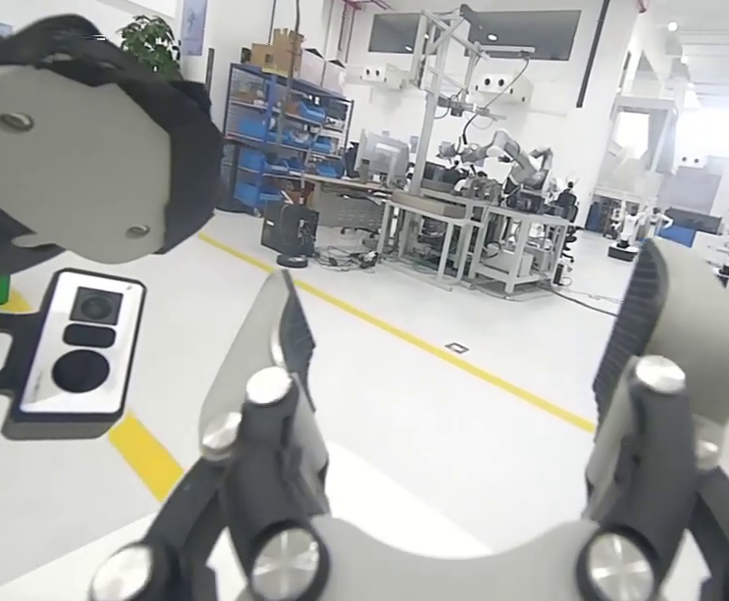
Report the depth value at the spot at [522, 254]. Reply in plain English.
Maybe 12.5 ft.
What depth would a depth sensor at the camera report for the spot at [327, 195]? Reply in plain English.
About 14.2 ft.
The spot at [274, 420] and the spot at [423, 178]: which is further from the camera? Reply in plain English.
I think the spot at [423, 178].
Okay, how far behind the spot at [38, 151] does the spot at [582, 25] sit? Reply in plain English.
Around 18.4 ft, I think.
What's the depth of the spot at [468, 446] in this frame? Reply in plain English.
It's 5.8 ft away.
